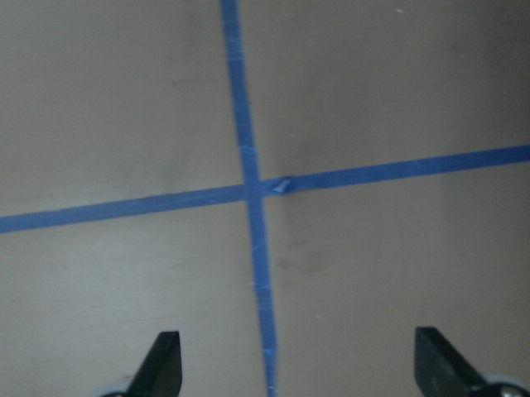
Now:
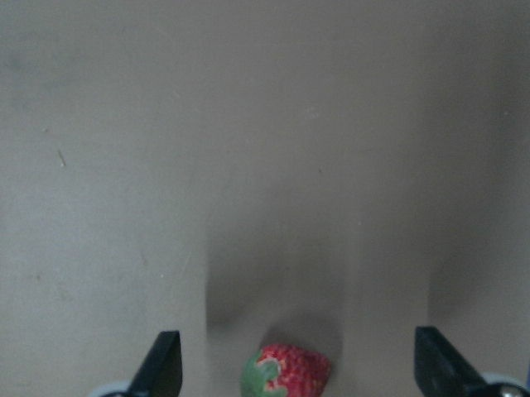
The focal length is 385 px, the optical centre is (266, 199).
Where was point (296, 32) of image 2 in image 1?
[454, 212]
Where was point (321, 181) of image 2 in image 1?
[482, 296]
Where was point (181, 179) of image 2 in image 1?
[394, 312]
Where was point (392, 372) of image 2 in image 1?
out of view
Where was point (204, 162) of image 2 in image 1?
[407, 299]
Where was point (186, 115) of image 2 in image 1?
[392, 273]
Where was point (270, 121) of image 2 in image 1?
[445, 267]
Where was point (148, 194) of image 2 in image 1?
[375, 325]
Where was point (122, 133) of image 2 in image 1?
[354, 292]
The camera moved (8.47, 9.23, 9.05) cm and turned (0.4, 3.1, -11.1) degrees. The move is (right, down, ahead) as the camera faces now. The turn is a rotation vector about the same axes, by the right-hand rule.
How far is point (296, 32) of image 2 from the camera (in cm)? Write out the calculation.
Match in image 1: (454, 212)
Lens distortion: small
Without the rotation = (454, 212) rotated by (-0.4, -3.1, 11.1) degrees = (423, 247)
Parallax in y = 247 - 32 = 215 px
Pixels from centre = 247 - 199 = 48 px
Depth = (focal length * move down - pixels from centre * move ahead) / parallax = (385 * 9.23 - 48 * 9.05) / 215 = (3553.55 - 434.4) / 215 = 3119.15 / 215 = 14.5 cm
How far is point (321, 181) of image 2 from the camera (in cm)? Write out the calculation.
Match in image 1: (482, 296)
Lens distortion: small
Without the rotation = (482, 296) rotated by (-0.4, -3.1, 11.1) degrees = (434, 333)
Parallax in y = 333 - 181 = 152 px
Pixels from centre = 333 - 199 = 134 px
Depth = (focal length * move down - pixels from centre * move ahead) / parallax = (385 * 9.23 - 134 * 9.05) / 152 = (3553.55 - 1212.7) / 152 = 2340.85 / 152 = 15.4 cm
